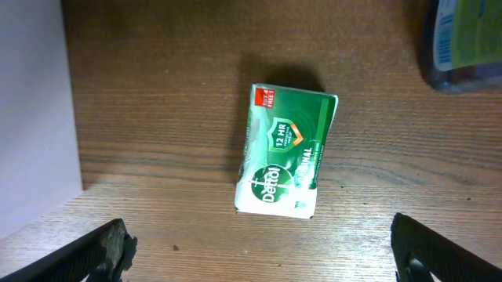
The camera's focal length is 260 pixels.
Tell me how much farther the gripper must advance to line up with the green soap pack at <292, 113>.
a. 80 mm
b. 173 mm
a
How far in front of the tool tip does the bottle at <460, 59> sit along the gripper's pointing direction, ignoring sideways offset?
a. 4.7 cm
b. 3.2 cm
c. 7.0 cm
c
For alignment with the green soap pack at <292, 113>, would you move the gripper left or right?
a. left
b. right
b
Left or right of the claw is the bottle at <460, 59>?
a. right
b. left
a
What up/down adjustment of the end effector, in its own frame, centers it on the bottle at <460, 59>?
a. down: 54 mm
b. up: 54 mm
b
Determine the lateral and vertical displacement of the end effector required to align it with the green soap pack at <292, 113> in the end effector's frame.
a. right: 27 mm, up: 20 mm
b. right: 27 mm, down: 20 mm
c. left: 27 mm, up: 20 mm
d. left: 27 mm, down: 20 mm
a
